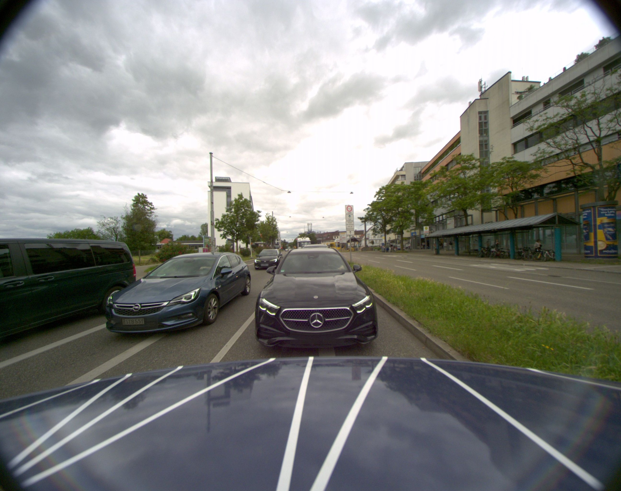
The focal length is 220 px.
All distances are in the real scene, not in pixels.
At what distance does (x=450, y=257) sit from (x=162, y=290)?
93.3 feet

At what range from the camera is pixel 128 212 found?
4796cm

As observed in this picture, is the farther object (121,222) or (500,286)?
(121,222)

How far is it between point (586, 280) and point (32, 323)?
63.9ft

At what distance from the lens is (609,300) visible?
672 centimetres

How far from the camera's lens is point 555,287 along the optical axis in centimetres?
878

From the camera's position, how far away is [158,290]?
420 cm

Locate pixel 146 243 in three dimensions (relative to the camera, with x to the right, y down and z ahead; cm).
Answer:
(-3587, -88, 4743)

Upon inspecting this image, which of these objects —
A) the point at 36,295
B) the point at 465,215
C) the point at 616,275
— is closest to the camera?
the point at 36,295

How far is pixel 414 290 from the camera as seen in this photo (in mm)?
5732

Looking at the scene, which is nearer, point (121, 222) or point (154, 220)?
point (121, 222)

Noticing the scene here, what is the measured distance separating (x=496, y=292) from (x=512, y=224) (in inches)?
638

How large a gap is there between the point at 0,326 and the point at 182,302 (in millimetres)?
2631

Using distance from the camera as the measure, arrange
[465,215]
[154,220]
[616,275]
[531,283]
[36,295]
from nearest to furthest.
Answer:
[36,295] → [531,283] → [616,275] → [465,215] → [154,220]

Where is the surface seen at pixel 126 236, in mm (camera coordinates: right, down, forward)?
(-39397, -2497, 46420)

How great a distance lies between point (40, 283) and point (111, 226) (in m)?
54.2

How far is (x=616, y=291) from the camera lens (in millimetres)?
8041

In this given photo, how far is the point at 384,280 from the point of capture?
7380mm

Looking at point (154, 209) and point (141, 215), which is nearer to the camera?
point (141, 215)

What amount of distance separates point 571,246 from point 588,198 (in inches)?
197

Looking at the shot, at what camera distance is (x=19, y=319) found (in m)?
3.66

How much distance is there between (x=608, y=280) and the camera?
10325 millimetres

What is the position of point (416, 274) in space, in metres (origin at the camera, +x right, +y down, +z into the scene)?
(5.93, 1.52, 12.32)
